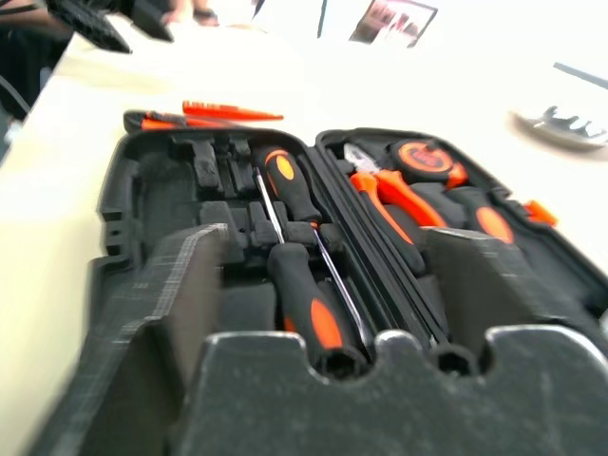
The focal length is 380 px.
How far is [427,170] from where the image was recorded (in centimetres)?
31.4

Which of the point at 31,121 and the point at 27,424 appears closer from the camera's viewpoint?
the point at 27,424

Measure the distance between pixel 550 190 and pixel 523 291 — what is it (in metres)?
0.409

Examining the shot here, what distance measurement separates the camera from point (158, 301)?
0.067m

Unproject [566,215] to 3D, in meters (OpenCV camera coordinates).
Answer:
(0.260, -0.009, 0.363)

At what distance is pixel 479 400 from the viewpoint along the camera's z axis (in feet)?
0.150

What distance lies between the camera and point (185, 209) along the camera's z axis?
0.253 m

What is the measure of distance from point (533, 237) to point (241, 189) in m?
0.218

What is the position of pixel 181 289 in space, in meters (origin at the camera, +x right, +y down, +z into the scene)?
(-0.022, 0.012, 0.070)

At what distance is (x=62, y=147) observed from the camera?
0.291 meters

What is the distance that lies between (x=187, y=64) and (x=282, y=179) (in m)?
0.308

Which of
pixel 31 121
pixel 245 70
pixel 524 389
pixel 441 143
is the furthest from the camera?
pixel 245 70

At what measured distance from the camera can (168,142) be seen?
0.290 metres

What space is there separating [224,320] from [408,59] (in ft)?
2.348

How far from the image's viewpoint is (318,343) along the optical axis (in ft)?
0.536

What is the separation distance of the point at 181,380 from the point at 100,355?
0.018 metres

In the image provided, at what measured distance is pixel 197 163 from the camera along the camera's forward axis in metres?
0.268

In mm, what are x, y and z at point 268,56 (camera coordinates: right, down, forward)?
(-50, -260, 579)

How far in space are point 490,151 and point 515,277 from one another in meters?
0.441

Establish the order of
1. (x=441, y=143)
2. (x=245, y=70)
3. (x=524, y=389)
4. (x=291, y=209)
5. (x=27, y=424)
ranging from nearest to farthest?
1. (x=524, y=389)
2. (x=27, y=424)
3. (x=291, y=209)
4. (x=441, y=143)
5. (x=245, y=70)

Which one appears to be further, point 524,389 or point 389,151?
point 389,151

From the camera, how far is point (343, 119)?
441 millimetres

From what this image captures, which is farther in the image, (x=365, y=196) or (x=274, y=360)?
(x=365, y=196)
